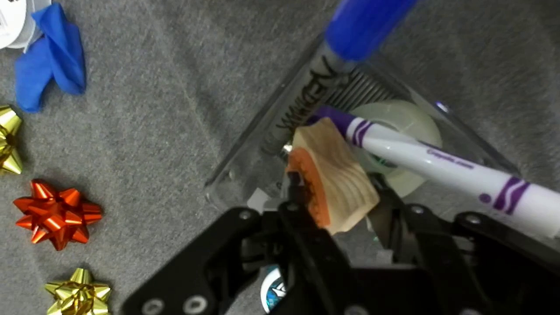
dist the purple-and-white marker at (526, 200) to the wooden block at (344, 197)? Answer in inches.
Approx. 2.4 in

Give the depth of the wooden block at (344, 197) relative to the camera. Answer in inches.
Approx. 5.3 in

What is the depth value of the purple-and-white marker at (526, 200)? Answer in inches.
Approx. 4.3 in

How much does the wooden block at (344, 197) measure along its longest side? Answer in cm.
Approx. 4.8 cm

